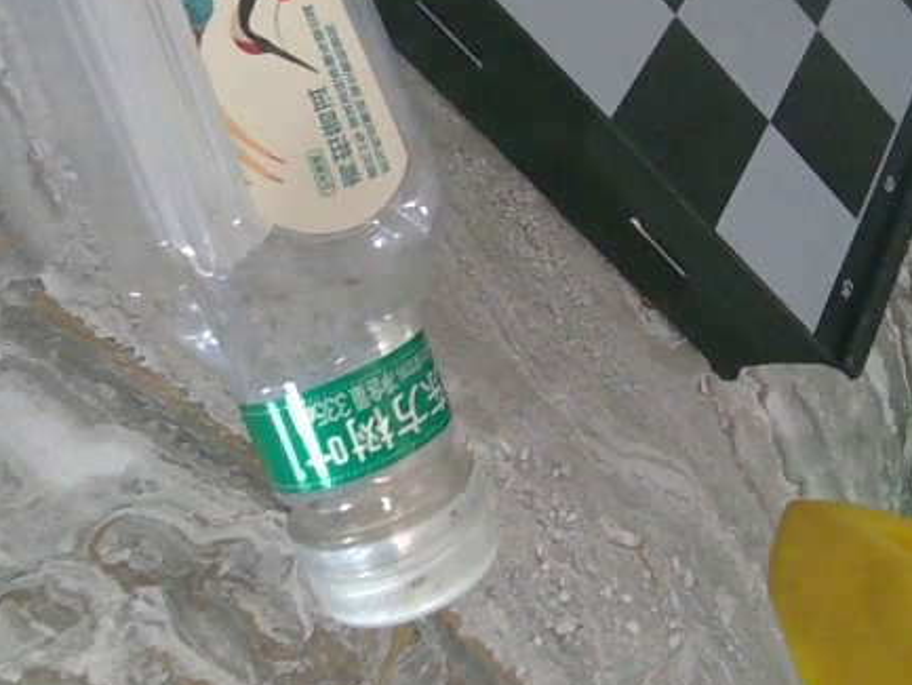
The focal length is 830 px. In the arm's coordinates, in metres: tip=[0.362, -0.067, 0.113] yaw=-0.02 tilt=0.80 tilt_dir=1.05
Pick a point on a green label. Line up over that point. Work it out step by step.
Green label: at (327, 435)
Going straight down, the gripper lands at: (155, 497)
Gap right in the picture: about 0.020 m
Gap up in the picture: about 0.013 m
Picture right, in the arm's axes = (cos(yaw), sin(yaw)) = (cos(-0.02), sin(-0.02)) = (1.000, -0.020)
Picture up, in the arm's axes = (-sin(yaw), cos(yaw)) = (0.020, 1.000)
Move = gap right * picture right + gap up * picture up = 0.020 * (1.000, -0.020) + 0.013 * (0.020, 1.000) = (0.020, 0.013) m
Target = tip + move = (0.362, -0.067) + (0.020, 0.013) = (0.382, -0.054) m
Distance to move = sqrt(0.020^2 + 0.013^2) = 0.024 m
Already lined up (within 0.02 m)? 0.024 >= 0.02, so no
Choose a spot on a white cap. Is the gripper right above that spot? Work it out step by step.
White cap: at (399, 578)
Going straight down, the gripper lands at: (155, 497)
Gap right in the picture: about 0.035 m
Gap up in the picture: about -0.012 m
Picture right, in the arm's axes = (cos(yaw), sin(yaw)) = (cos(-0.02), sin(-0.02)) = (1.000, -0.020)
Picture up, in the arm's axes = (-sin(yaw), cos(yaw)) = (0.020, 1.000)
Move = gap right * picture right + gap up * picture up = 0.035 * (1.000, -0.020) + (-0.012) * (0.020, 1.000) = (0.035, -0.013) m
Target = tip + move = (0.362, -0.067) + (0.035, -0.013) = (0.397, -0.080) m
Distance to move = sqrt(0.035^2 + (-0.013)^2) = 0.037 m
Lined up (within 0.02 m)? 0.037 >= 0.02, so no
